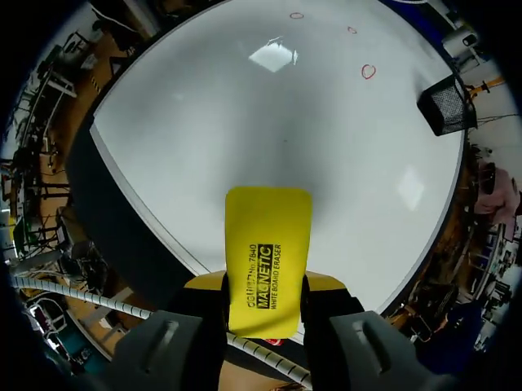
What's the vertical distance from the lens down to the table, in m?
0.171
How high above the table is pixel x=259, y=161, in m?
0.000
